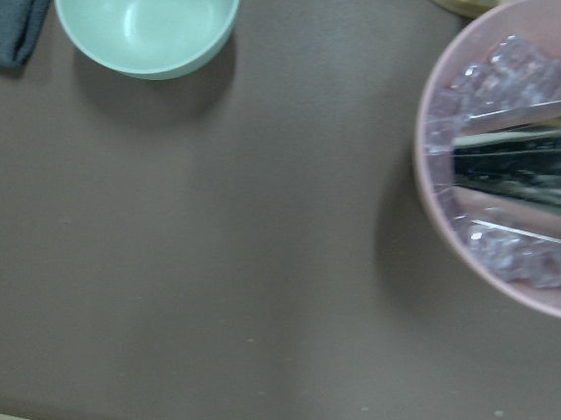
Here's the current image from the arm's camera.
The point at (393,153) has a depth from the camera of 35.8 cm.
Judging by eye, the point at (200,78) is 37.1 cm from the camera.
The range from the camera to the point at (39,156) is 36.9 cm.
From the lens, the point at (483,33) is about 28.9 cm away.
The camera is separated from the point at (11,11) by 37.7 cm.
Looking through the camera, the point at (303,353) is about 34.5 cm away.
